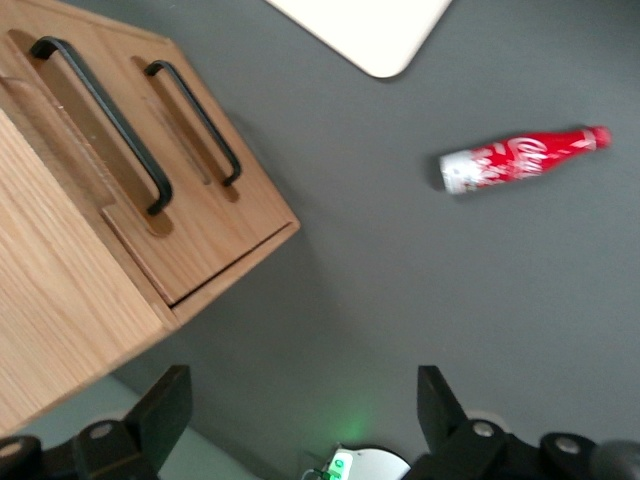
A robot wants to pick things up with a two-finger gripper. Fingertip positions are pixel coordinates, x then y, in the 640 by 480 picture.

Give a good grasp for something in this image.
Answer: [[514, 129], [524, 182]]

